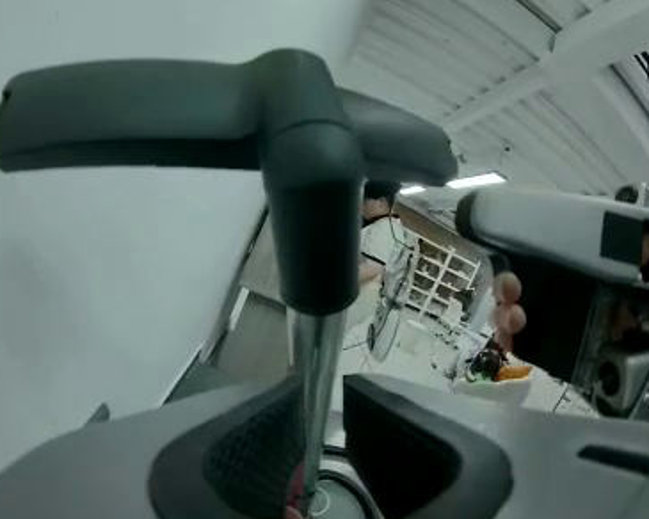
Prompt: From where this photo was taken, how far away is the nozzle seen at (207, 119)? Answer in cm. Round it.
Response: 9

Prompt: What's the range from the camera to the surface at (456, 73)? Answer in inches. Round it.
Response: 74

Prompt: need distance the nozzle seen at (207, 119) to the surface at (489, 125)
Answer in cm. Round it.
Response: 311

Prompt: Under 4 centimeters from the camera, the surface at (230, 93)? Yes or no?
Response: No.

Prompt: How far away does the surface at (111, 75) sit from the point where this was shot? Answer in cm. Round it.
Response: 7

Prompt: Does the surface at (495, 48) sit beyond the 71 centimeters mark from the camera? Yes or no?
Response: Yes.

